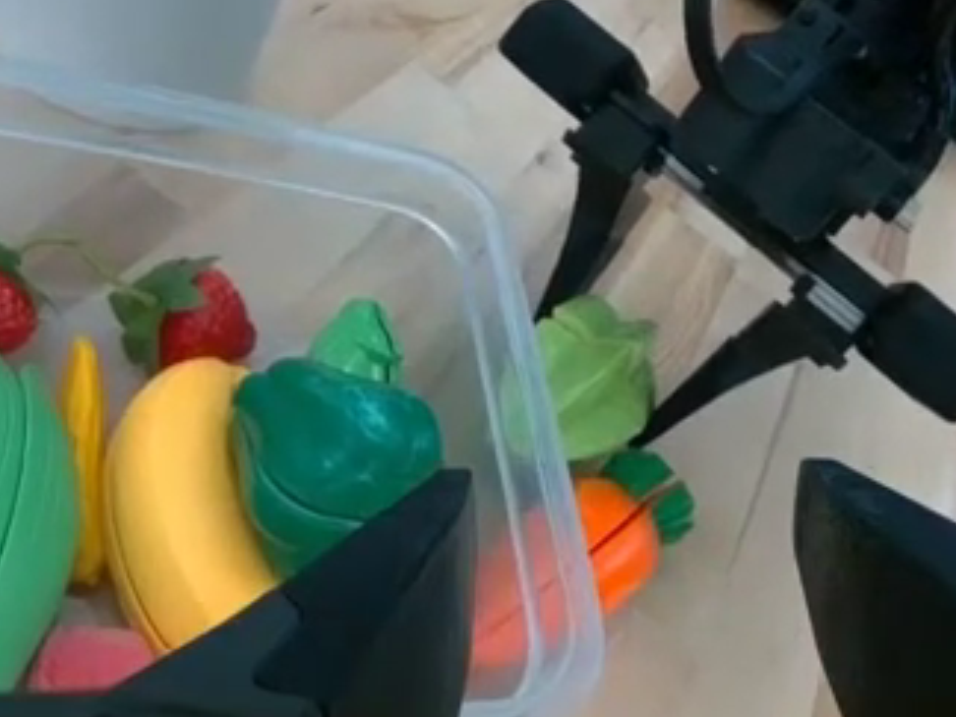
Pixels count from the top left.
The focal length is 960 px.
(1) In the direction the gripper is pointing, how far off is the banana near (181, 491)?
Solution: 3.9 inches.
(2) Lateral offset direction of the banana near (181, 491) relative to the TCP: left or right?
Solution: Left.
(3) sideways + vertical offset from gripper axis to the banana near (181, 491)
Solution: 3.7 inches to the left / 2.1 inches down.
